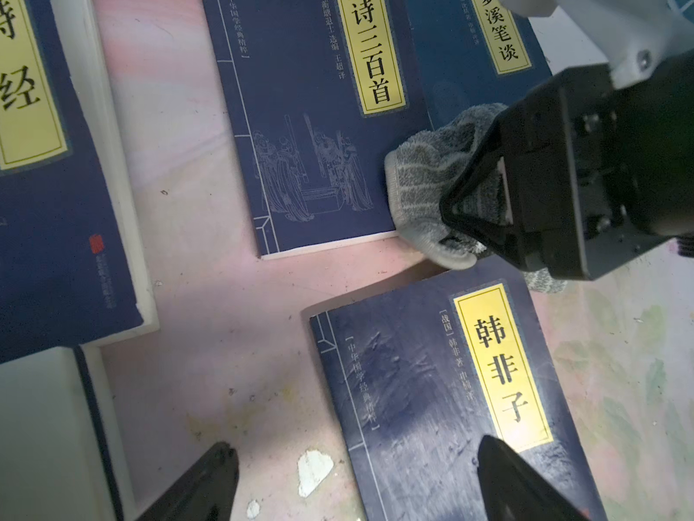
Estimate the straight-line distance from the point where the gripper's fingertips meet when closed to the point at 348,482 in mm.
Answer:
76

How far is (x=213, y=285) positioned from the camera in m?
0.156

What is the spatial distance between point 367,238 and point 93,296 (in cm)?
13.3

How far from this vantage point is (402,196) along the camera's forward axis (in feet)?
0.567

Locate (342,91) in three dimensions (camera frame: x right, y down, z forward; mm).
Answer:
(-3, -99, 190)

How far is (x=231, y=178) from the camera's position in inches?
6.85

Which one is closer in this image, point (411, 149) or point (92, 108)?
point (92, 108)

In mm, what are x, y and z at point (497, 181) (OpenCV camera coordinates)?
(81, -39, 155)

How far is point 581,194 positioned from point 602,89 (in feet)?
0.123

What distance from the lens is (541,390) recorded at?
6.45 inches

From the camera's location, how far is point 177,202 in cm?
16.2

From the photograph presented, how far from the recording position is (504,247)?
13.9cm

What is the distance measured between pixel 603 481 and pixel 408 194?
230mm

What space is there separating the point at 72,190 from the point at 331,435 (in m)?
0.158

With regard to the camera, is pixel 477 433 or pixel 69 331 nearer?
pixel 69 331

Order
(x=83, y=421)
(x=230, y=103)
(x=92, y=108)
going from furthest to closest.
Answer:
1. (x=230, y=103)
2. (x=92, y=108)
3. (x=83, y=421)

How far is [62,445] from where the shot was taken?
10.5 cm

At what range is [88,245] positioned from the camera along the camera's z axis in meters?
0.126

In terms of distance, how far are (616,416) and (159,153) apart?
13.74 inches

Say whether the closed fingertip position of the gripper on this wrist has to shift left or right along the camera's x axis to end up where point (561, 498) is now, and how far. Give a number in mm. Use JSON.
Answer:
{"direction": "right", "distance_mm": 45}

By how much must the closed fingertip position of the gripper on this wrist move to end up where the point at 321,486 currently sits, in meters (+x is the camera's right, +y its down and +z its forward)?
(-0.016, 0.052, 0.051)

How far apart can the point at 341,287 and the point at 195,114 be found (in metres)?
0.127

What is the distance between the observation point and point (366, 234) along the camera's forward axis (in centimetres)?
17.5

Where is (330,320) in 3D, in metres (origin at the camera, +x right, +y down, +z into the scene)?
(-0.009, 0.032, 0.161)

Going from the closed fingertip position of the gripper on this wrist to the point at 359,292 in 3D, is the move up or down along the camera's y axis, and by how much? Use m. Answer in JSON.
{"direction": "up", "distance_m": 0.037}

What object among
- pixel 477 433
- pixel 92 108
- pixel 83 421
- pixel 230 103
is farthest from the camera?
pixel 230 103

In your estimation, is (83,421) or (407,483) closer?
(83,421)
